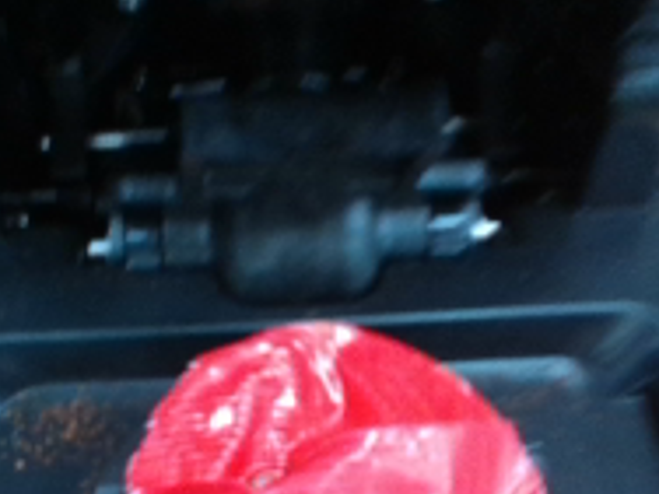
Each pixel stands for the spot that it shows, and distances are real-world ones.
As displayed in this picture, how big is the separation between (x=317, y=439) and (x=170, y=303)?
0.036 m

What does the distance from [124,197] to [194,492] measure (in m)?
0.046

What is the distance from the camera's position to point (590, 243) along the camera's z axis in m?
0.157

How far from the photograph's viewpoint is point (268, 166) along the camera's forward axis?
13.3cm

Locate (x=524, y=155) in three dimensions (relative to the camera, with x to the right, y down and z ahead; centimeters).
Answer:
(3.0, -1.4, 17.1)

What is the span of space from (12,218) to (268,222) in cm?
4.0

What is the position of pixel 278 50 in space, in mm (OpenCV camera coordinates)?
(-7, -28, 155)

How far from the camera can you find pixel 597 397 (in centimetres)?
15.1

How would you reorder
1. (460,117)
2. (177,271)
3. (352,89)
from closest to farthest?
(352,89) → (177,271) → (460,117)

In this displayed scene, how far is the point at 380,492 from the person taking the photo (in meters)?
0.114

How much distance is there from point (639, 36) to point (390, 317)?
4.9 centimetres

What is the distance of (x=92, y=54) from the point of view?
15.8 centimetres

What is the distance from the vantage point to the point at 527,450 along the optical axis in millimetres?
145

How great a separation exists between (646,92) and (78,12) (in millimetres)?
79

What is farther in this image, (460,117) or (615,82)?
(460,117)

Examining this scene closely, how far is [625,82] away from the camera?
14.6cm

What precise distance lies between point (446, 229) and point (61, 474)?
0.063 meters

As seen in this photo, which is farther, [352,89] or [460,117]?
[460,117]

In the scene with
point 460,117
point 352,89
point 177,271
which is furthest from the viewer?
point 460,117

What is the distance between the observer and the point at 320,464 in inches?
4.57

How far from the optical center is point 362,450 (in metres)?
0.117

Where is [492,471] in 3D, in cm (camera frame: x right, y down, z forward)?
(1.8, 2.5, 11.8)
